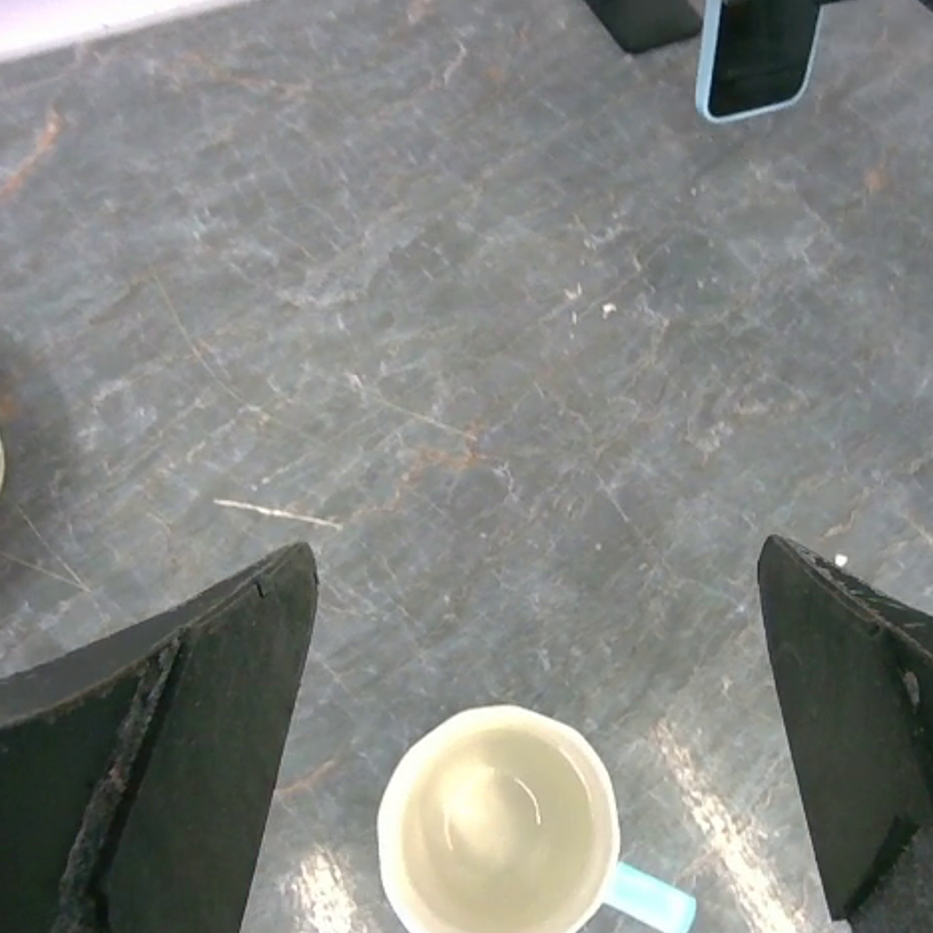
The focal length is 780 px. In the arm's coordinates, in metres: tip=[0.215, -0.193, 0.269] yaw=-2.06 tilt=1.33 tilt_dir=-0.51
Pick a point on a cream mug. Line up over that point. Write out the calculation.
Cream mug: at (499, 826)
Where the gripper would land: (501, 731)
Error right in the image ≈ -0.001 m
Error up in the image ≈ -0.043 m
Image right, in the arm's axes = (cos(yaw), sin(yaw)) = (cos(-2.06), sin(-2.06)) = (-0.470, -0.883)
Image up, in the arm's axes = (-sin(yaw), cos(yaw)) = (0.883, -0.470)
Move = error right × image right + error up × image up = -0.001 × (-0.470, -0.883) + (-0.043) × (0.883, -0.470) = (-0.037, 0.021) m
Goal = tip + move = (0.215, -0.193) + (-0.037, 0.021) = (0.178, -0.172) m
Distance to move = √((-0.037)² + 0.021²) = 0.043 m
Lined up before moving (within 0.02 m)? 0.043 ≥ 0.02, so no
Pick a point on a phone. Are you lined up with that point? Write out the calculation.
Phone: at (760, 38)
Where the gripper would land: (501, 731)
Error right in the image ≈ 0.134 m
Error up in the image ≈ 0.363 m
Image right, in the arm's axes = (cos(yaw), sin(yaw)) = (cos(-2.06), sin(-2.06)) = (-0.470, -0.883)
Image up, in the arm's axes = (-sin(yaw), cos(yaw)) = (0.883, -0.470)
Move = error right × image right + error up × image up = 0.134 × (-0.470, -0.883) + 0.363 × (0.883, -0.470) = (0.258, -0.289) m
Goal = tip + move = (0.215, -0.193) + (0.258, -0.289) = (0.473, -0.482) m
Distance to move = √(0.258² + (-0.289)²) = 0.387 m
Lined up (within 0.02 m)? 0.387 ≥ 0.02, so no
